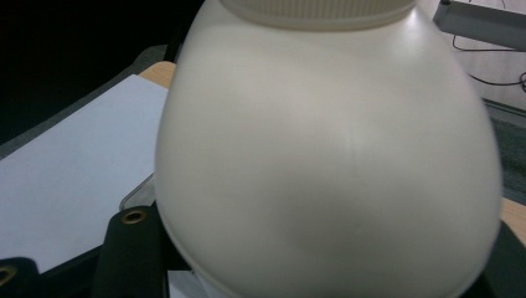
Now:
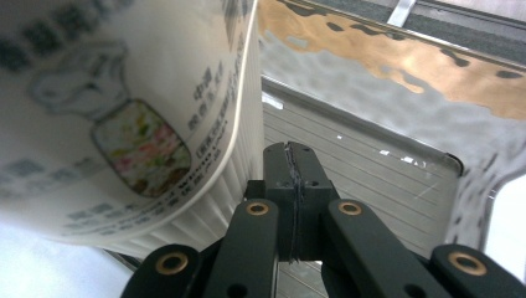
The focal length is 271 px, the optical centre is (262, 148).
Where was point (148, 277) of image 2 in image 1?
on the gripper
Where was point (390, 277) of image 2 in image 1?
out of view
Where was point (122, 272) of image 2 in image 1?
out of view
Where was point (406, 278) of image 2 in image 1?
on the gripper
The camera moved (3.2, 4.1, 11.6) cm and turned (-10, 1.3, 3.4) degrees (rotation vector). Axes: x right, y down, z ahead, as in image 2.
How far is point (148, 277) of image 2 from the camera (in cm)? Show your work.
In image 1: it moves with the camera, so can't triangulate
Depth: about 5.3 cm
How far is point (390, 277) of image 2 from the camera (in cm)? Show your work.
In image 1: out of view, so can't triangulate
Depth: about 5.0 cm
